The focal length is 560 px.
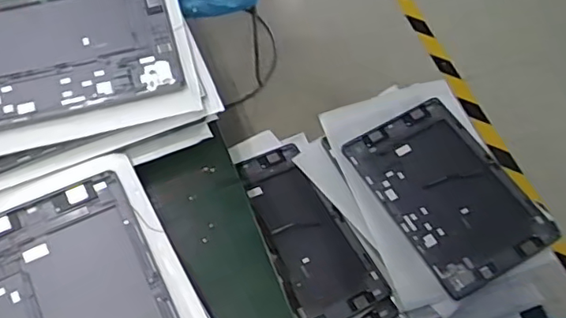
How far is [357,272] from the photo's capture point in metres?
0.74

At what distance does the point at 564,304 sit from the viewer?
1.25 m

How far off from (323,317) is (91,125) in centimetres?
35.5

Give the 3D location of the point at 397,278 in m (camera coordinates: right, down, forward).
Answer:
(0.142, 0.148, 0.698)

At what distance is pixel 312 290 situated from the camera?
27.31 inches

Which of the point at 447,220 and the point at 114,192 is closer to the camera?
the point at 114,192

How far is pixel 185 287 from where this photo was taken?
48.9 cm

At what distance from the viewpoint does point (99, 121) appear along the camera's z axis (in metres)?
0.54

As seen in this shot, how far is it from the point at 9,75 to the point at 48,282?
0.731 ft

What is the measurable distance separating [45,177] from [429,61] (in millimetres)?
1273

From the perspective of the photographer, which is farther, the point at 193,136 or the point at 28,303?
the point at 193,136

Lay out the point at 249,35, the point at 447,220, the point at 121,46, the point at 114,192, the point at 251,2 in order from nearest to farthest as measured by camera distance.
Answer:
the point at 114,192 → the point at 121,46 → the point at 447,220 → the point at 251,2 → the point at 249,35

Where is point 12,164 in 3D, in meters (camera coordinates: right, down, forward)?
(-0.262, 0.005, 0.528)

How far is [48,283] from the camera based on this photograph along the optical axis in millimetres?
476

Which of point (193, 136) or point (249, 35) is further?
point (249, 35)

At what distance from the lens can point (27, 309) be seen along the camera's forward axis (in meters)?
0.47

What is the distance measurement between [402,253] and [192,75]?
34.8 cm

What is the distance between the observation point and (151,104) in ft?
1.80

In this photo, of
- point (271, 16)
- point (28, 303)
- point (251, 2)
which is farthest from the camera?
point (271, 16)

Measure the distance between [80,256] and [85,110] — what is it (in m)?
0.15

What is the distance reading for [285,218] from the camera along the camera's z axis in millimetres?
739

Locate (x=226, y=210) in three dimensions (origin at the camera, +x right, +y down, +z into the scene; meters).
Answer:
(-0.057, 0.052, 0.566)

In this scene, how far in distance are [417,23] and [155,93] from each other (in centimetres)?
118.9
